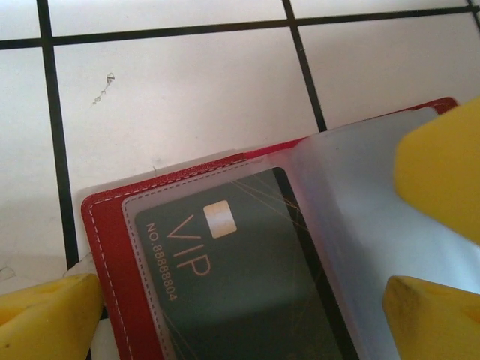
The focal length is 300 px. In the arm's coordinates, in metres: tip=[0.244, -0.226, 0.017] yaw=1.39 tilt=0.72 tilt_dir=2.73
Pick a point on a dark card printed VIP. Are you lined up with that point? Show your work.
Dark card printed VIP: pixel (234, 273)
Going straight down, the gripper lands at: (243, 289)
Error right in the picture ≈ -0.002 m
Error up in the picture ≈ 0.005 m
Picture right, in the arm's axes = (cos(yaw), sin(yaw)) = (cos(1.39), sin(1.39)) = (0.180, 0.984)
Picture up, in the arm's axes = (-sin(yaw), cos(yaw)) = (-0.984, 0.180)
Move = error right * picture right + error up * picture up = -0.002 * (0.180, 0.984) + 0.005 * (-0.984, 0.180) = (-0.005, -0.001) m
New position = tip + move = (0.244, -0.226) + (-0.005, -0.001) = (0.239, -0.227) m
Distance to move = sqrt((-0.005)^2 + (-0.001)^2) = 0.005 m
Lined up (within 0.02 m)? 0.005 < 0.02, so yes
